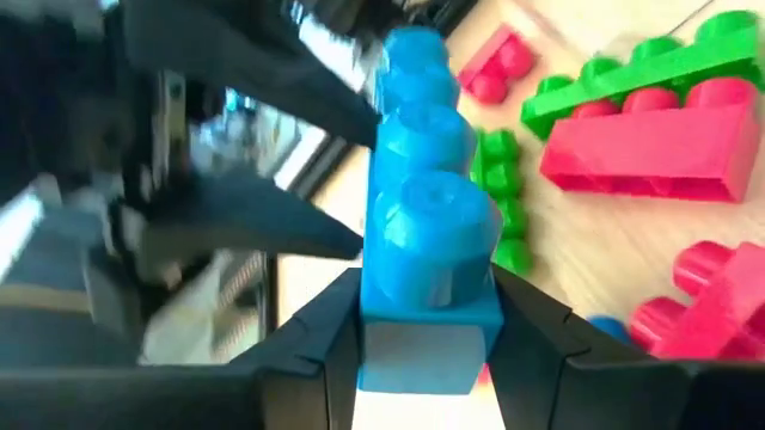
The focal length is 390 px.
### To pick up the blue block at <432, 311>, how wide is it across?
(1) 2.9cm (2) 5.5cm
1

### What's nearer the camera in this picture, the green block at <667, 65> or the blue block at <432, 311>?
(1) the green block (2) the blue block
2

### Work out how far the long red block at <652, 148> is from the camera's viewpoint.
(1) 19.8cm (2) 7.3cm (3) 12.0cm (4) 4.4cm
1

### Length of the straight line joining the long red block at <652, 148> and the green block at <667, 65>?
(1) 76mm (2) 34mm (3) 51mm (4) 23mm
3

